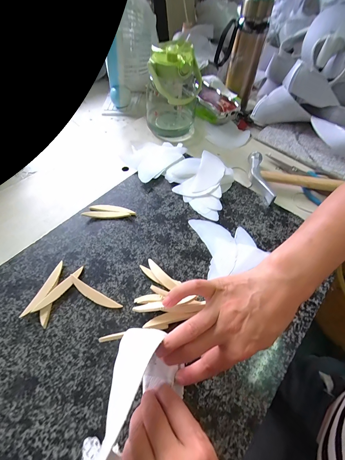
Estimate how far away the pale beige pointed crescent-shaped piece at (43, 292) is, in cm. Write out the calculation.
Edges: (62, 261), (20, 318)
Real span ≈ 9.8 cm
Apparent span = √((62 − 20)² + (318 − 261)²) = 71 px
Focal length ≈ 230 px
Depth = focal length × real span ÷ apparent span = 230 × 9.8 ÷ 71 = 31.7 cm
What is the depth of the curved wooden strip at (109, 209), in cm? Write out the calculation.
Edges: (89, 207), (135, 212)
Real span ≈ 8.2 cm
Apparent span = √((135 − 89)² + (212 − 207)²) = 46 px
Depth = focal length × real span ÷ apparent span = 230 × 8.2 ÷ 46 = 41.0 cm
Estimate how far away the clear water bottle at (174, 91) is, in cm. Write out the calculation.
Edges: (176, 39), (171, 143)
Real span ≈ 23.4 cm
Apparent span = √((176 − 171)² + (143 − 39)²) = 104 px
Depth = focal length × real span ÷ apparent span = 230 × 23.4 ÷ 104 = 51.8 cm
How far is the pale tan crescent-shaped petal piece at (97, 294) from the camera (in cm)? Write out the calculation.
Edges: (70, 275), (121, 307)
Real span ≈ 8.3 cm
Apparent span = √((121 − 70)² + (307 − 275)²) = 60 px
Depth = focal length × real span ÷ apparent span = 230 × 8.3 ÷ 60 = 31.8 cm
